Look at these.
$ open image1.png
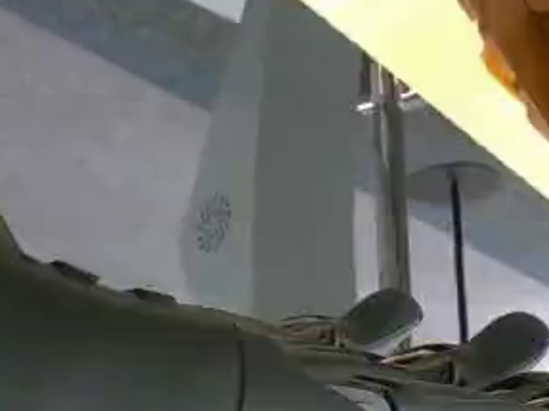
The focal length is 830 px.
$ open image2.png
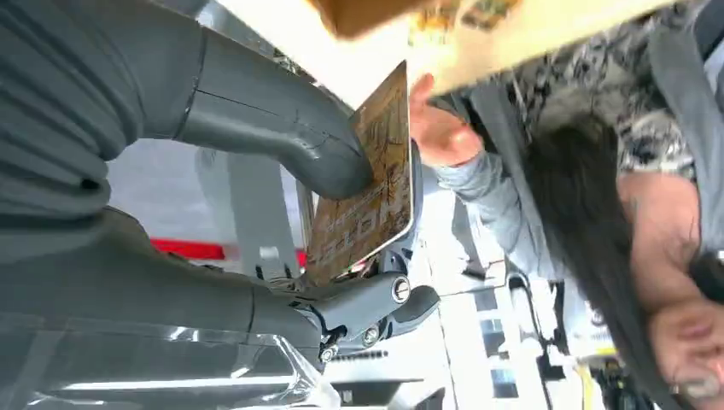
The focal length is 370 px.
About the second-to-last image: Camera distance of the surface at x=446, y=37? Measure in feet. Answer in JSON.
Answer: {"answer_ft": 1.4}
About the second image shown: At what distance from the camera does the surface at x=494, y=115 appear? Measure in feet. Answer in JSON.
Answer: {"answer_ft": 2.3}
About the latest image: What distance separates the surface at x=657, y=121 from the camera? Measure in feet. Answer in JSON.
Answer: {"answer_ft": 2.0}
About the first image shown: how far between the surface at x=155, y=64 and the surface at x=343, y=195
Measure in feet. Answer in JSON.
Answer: {"answer_ft": 1.9}
